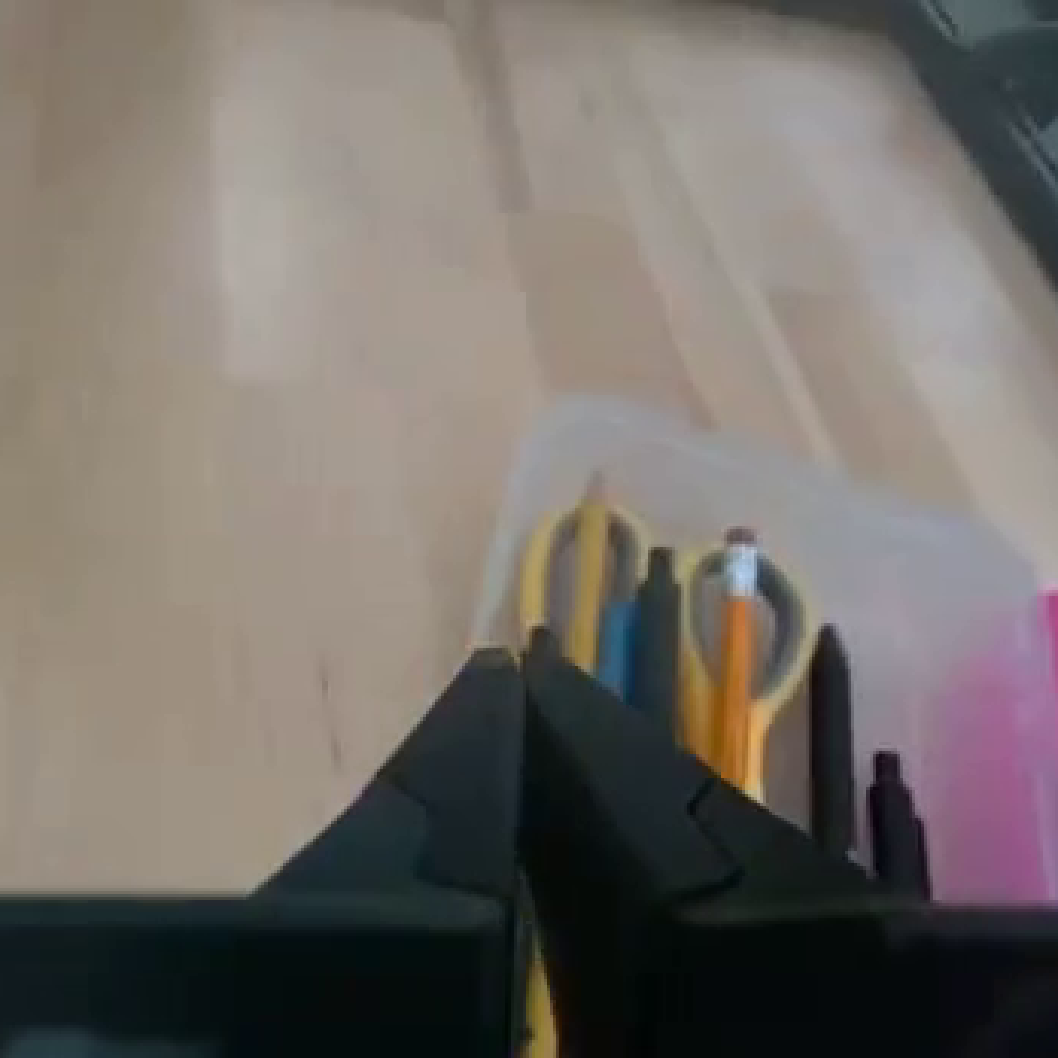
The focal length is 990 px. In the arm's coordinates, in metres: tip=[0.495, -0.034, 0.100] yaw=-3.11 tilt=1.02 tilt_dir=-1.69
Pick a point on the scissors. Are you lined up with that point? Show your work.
Scissors: at (539, 576)
Where the gripper would land if it went straight down: (348, 953)
Error right in the image ≈ 0.038 m
Error up in the image ≈ 0.083 m
Image right, in the arm's axes = (cos(yaw), sin(yaw)) = (cos(-3.11), sin(-3.11)) = (-1.000, -0.032)
Image up, in the arm's axes = (-sin(yaw), cos(yaw)) = (0.032, -1.000)
Move = error right × image right + error up × image up = 0.038 × (-1.000, -0.032) + 0.083 × (0.032, -1.000) = (-0.035, -0.084) m
Target = tip + move = (0.495, -0.034) + (-0.035, -0.084) = (0.460, -0.118) m
Distance to move = √((-0.035)² + (-0.084)²) = 0.091 m
Lined up (within 0.02 m)? 0.091 ≥ 0.02, so no
